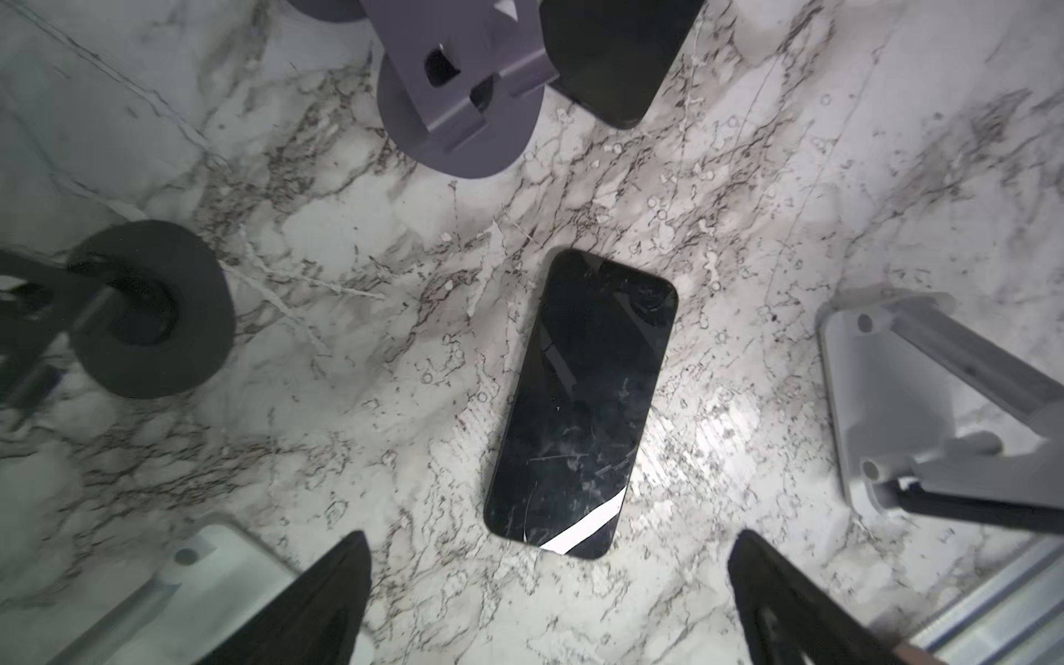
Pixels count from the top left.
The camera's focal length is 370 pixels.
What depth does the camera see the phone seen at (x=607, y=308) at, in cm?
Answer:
Judging by eye, the phone seen at (x=607, y=308) is 19.8cm from the camera.
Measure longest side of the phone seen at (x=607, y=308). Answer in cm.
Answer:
The span of the phone seen at (x=607, y=308) along its longest direction is 14.7cm.
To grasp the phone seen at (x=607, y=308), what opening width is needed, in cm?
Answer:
The width across the phone seen at (x=607, y=308) works out to 7.0cm.
